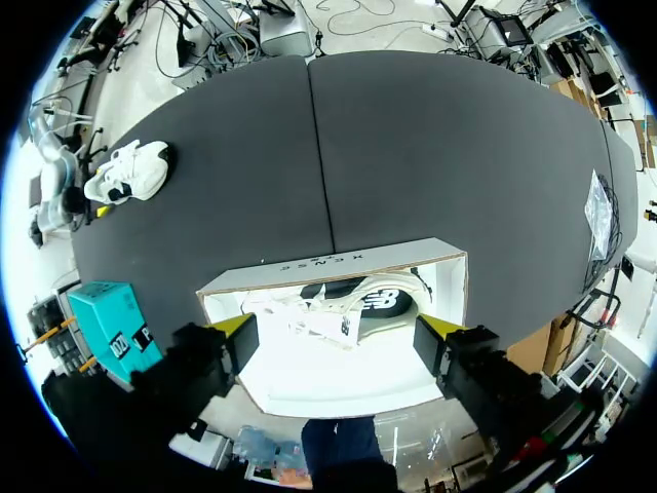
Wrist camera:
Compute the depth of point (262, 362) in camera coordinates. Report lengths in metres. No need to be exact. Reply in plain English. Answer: Point (262, 362) sits 0.39m from the camera.
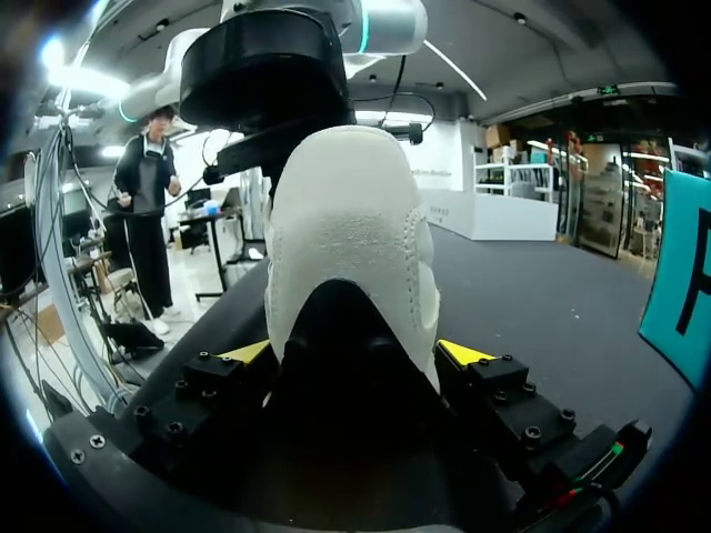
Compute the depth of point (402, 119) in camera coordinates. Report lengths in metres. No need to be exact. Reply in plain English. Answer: Point (402, 119) sits 4.02m from the camera.
